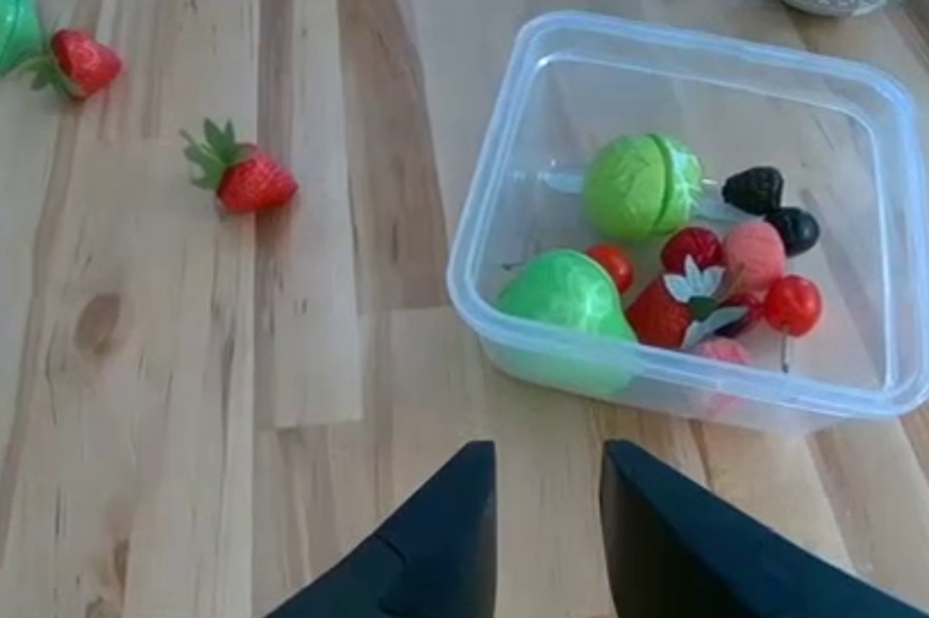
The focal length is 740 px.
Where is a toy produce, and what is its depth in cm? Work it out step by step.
Position in the image: (643, 173)
Opposite edges: (584, 187), (700, 187)
Apparent span = 700 − 584 = 116 px
True span ≈ 5.0 cm
Depth = focal length × true span ÷ apparent span = 740 × 5.0 ÷ 116 = 31.9 cm
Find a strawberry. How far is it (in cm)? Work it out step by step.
Position in the image: (239, 171)
Opposite edges: (212, 190), (257, 145)
Apparent span = √((257 − 212)² + (190 − 145)²) = 64 px
True span ≈ 2.9 cm
Depth = focal length × true span ÷ apparent span = 740 × 2.9 ÷ 64 = 33.5 cm
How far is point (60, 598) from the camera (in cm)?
25.1
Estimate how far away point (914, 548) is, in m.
0.282
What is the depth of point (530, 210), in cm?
34.7
